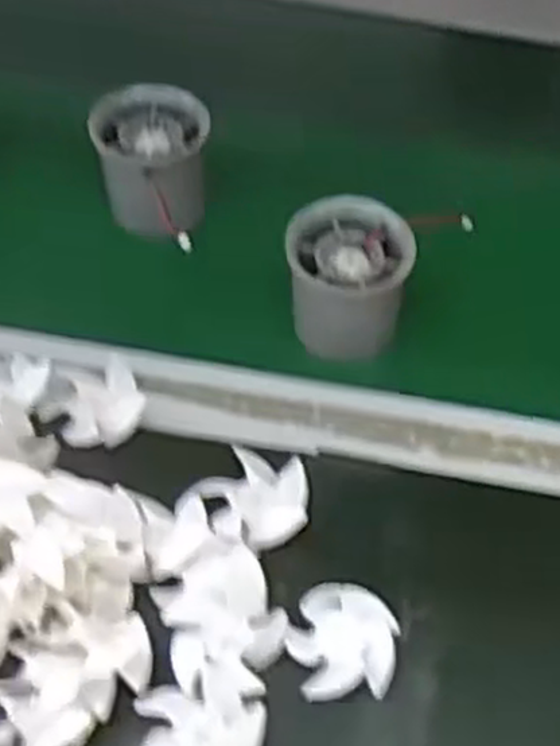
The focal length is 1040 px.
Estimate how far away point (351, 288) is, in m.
0.446
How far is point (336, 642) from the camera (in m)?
0.383
